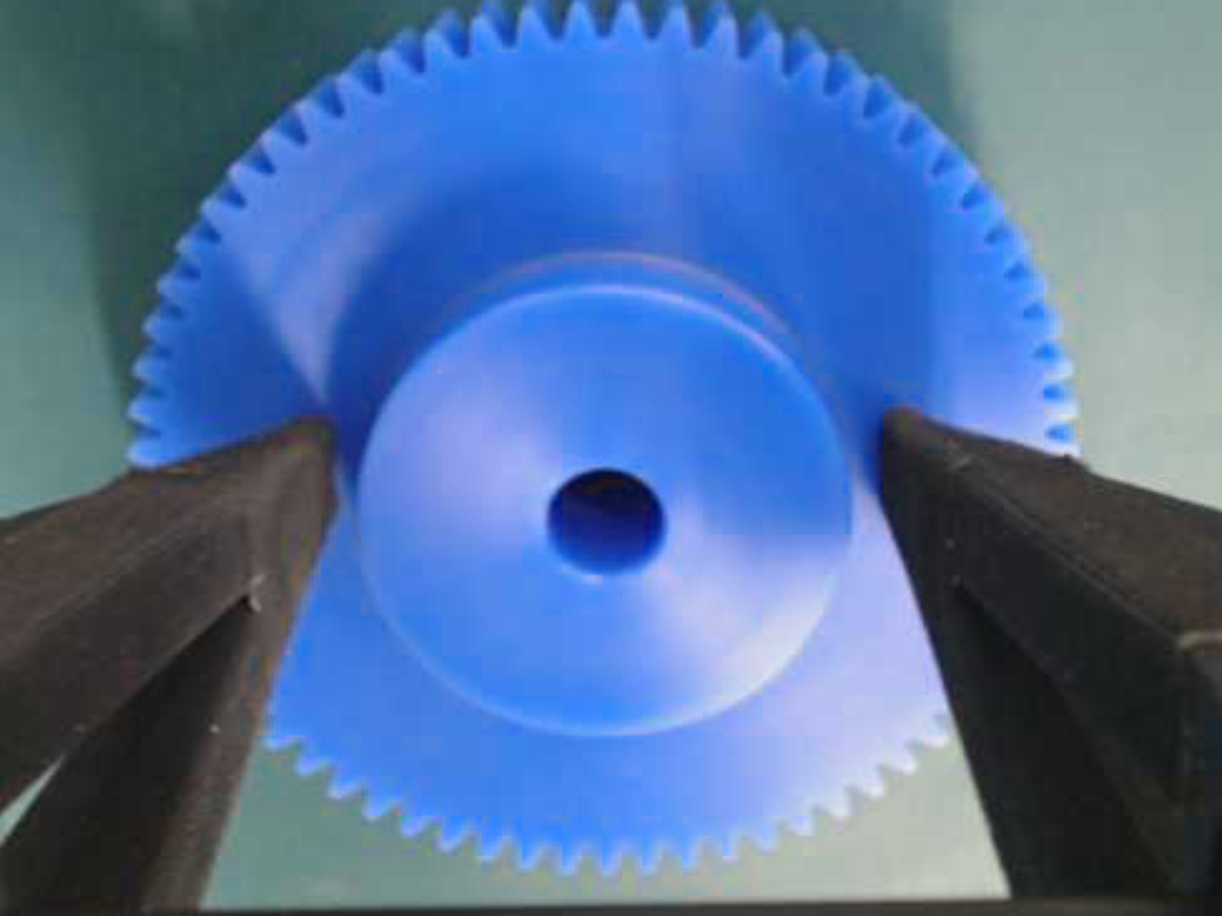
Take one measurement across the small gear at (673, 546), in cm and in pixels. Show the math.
True size ≈ 9.6 cm
Opposite edges: (422, 33), (810, 824)
Apparent size = √((810 - 422)² + (824 - 33)²) = 881 px
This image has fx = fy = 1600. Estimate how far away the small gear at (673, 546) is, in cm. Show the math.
Depth = focal length · true size / apparent size = 1600 · 9.6 / 881 = 17.4 cm
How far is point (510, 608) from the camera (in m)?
0.166
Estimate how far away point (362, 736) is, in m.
0.179
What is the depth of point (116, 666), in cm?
11.4
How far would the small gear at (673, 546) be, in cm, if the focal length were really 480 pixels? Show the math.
Depth = focal length · true size / apparent size = 480 · 9.6 / 881 = 5.2 cm
